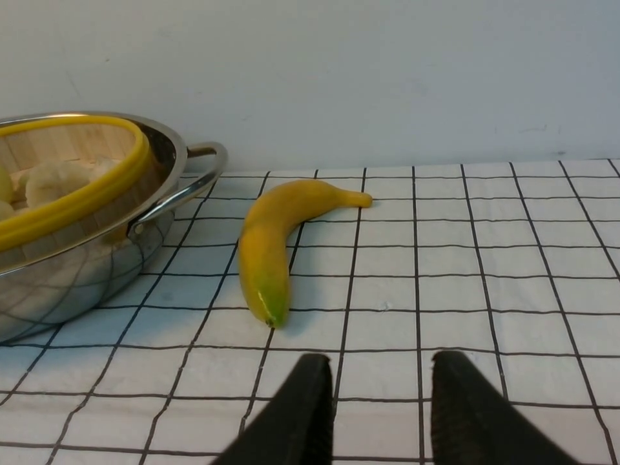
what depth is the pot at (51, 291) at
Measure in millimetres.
about 395 millimetres
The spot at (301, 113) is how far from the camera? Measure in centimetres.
about 56.2 centimetres
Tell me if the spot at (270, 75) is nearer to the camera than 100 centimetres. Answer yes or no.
yes
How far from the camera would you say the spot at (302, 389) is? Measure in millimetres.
about 98 millimetres
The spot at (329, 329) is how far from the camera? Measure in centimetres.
about 38.7 centimetres
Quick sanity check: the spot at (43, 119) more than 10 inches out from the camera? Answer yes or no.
yes
